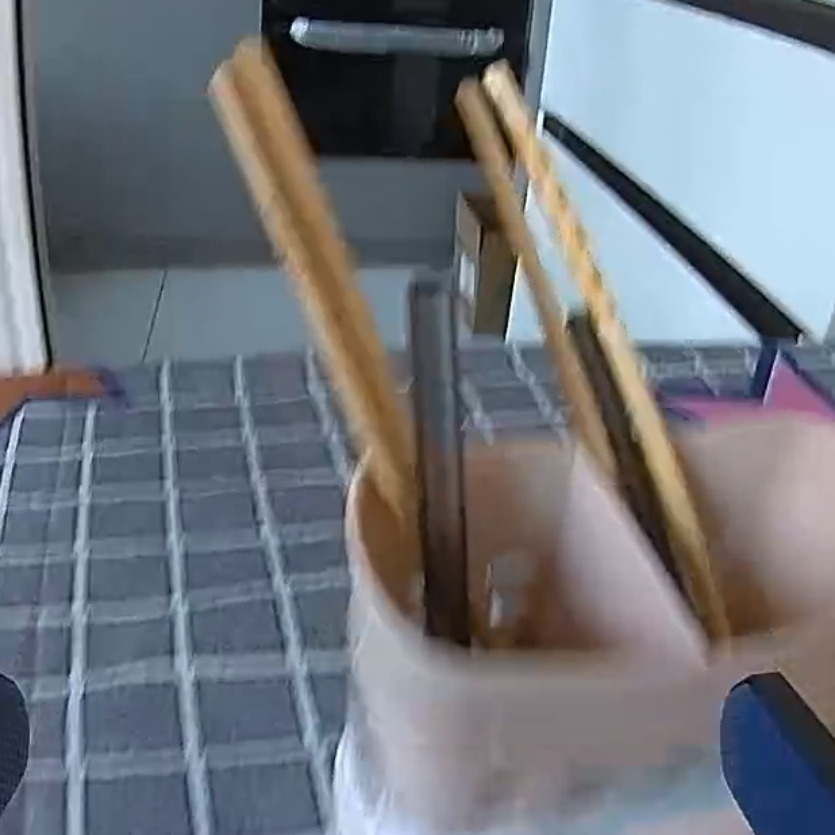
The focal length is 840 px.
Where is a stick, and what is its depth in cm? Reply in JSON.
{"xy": [584, 418], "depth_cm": 21.7}
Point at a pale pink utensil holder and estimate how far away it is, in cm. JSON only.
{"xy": [472, 741], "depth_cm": 16.7}
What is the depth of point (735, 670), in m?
0.17
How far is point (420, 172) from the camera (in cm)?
187.5
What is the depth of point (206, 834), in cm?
24.6
